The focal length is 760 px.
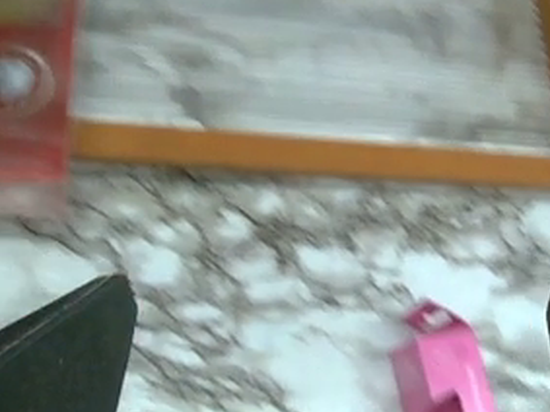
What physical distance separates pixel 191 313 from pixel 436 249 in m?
0.142

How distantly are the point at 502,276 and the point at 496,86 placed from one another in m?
0.131

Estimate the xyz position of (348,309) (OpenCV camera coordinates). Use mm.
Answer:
(40, 55, 406)

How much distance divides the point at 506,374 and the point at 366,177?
0.133 meters

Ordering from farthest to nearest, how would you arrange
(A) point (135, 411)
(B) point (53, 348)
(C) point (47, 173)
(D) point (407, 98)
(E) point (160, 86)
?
1. (D) point (407, 98)
2. (E) point (160, 86)
3. (A) point (135, 411)
4. (C) point (47, 173)
5. (B) point (53, 348)

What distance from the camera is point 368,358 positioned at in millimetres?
397

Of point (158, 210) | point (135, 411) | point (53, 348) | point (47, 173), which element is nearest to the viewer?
point (53, 348)

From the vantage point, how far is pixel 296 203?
42.5 cm

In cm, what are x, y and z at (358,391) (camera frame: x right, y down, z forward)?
(4.3, 9.5, 39.0)

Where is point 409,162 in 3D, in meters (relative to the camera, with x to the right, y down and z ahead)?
(0.075, -0.024, 0.420)

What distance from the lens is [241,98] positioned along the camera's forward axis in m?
0.443

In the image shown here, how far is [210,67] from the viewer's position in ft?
1.468

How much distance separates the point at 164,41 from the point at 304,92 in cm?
8.5

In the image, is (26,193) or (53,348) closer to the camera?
(53,348)

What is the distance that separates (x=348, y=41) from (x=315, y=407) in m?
0.224

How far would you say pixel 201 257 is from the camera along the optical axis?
0.403m

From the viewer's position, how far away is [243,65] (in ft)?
1.483

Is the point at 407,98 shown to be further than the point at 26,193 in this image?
Yes

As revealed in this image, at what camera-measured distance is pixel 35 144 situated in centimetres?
34.0

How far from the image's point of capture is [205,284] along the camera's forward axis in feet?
1.304

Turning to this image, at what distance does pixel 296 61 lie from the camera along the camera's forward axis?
0.460m

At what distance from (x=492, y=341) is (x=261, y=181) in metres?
0.156
